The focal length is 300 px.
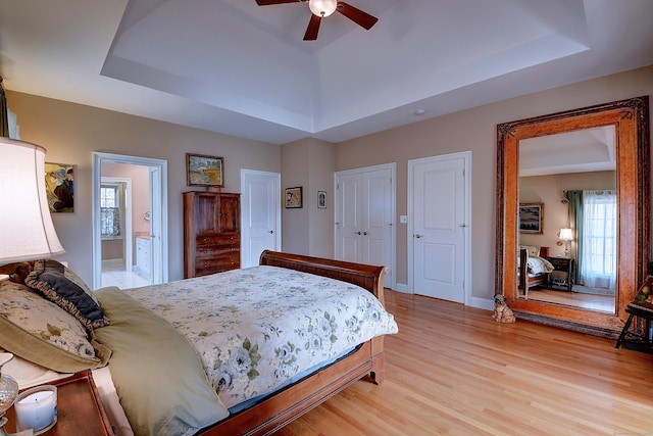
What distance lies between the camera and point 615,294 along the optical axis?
290 cm

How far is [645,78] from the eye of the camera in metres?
2.80

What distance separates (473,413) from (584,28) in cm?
309

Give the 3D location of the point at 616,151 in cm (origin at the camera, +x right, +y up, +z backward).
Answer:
(279, 64, -289)

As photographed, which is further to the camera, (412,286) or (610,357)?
(412,286)

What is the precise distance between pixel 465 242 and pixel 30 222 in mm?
4148

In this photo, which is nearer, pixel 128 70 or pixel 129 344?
pixel 129 344

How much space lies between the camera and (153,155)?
169 inches

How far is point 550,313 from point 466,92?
2.59 meters

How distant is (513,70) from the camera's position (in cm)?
293

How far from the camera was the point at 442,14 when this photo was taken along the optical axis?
2943 mm

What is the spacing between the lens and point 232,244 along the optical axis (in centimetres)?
468

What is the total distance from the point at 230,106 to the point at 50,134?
2055mm

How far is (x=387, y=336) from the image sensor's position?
2969 millimetres

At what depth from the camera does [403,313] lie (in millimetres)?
3650

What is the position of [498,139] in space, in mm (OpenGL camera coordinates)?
(2080, 951, -3637)

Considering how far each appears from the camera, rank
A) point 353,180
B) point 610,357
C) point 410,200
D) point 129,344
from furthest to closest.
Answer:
point 353,180 > point 410,200 > point 610,357 > point 129,344

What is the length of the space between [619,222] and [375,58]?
3036 mm

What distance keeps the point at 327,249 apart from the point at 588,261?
364cm

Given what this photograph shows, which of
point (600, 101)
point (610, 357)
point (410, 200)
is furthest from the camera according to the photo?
point (410, 200)

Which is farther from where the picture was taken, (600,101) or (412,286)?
(412,286)

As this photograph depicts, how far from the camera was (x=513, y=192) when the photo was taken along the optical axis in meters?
3.48

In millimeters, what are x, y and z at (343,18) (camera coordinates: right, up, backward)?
(183, 2164, -3270)
